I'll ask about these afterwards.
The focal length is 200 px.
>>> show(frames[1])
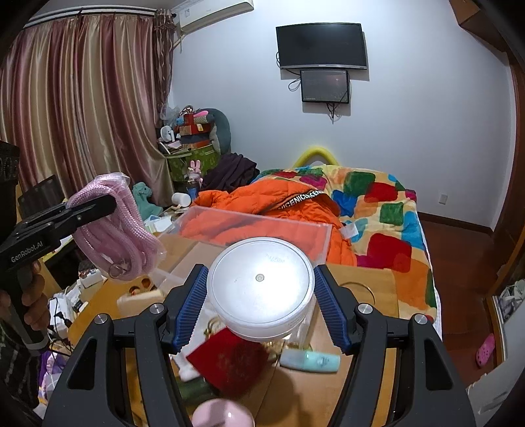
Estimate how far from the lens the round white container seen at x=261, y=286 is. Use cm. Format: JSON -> {"value_cm": 10.9}
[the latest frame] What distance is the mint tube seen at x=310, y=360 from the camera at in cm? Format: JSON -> {"value_cm": 18.6}
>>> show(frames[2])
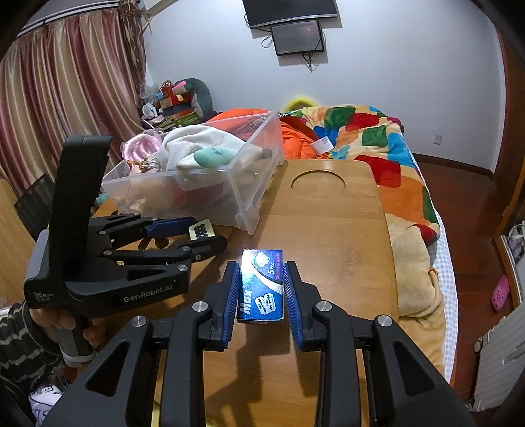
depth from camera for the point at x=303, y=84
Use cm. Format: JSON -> {"value_cm": 142.3}
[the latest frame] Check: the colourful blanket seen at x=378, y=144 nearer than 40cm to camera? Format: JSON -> {"value": false}
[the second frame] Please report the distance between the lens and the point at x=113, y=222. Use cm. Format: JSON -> {"value_cm": 15.8}
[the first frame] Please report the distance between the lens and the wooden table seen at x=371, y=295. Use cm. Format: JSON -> {"value_cm": 26.0}
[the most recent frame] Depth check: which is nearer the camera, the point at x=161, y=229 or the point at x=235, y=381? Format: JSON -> {"value": "point at x=235, y=381"}
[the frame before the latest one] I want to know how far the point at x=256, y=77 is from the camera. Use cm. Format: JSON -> {"value_cm": 154.5}
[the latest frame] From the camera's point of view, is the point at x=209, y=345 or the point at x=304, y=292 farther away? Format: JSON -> {"value": "point at x=304, y=292"}
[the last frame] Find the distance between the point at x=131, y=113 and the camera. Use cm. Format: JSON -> {"value_cm": 154.1}
